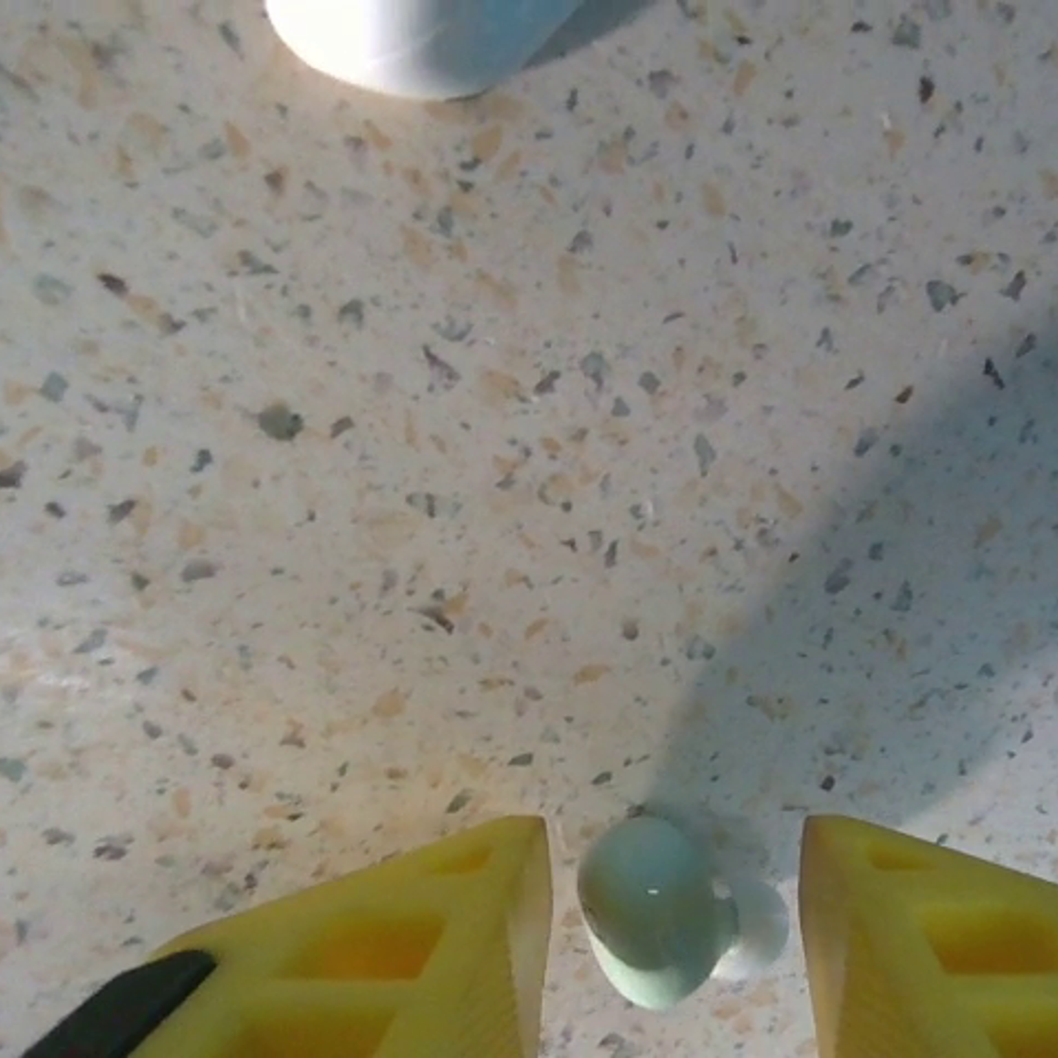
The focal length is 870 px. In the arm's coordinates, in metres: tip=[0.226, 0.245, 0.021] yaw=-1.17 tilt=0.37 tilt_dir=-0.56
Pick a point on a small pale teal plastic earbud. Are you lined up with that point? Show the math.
Small pale teal plastic earbud: at (649, 909)
Spot straight below the gripper: (654, 820)
Offset right in the picture ≈ -0.002 m
Offset up in the picture ≈ -0.008 m
Picture right, in the arm's axes = (cos(yaw), sin(yaw)) = (cos(-1.17), sin(-1.17)) = (0.390, -0.921)
Picture up, in the arm's axes = (-sin(yaw), cos(yaw)) = (0.921, 0.390)
Move = offset right × picture right + offset up × picture up = -0.002 × (0.390, -0.921) + (-0.008) × (0.921, 0.390) = (-0.008, -0.001) m
Goal = tip + move = (0.226, 0.245) + (-0.008, -0.001) = (0.218, 0.244) m
Distance to move = √((-0.008)² + (-0.001)²) = 0.008 m
Lined up (within 0.02 m)? 0.008 < 0.02, so yes
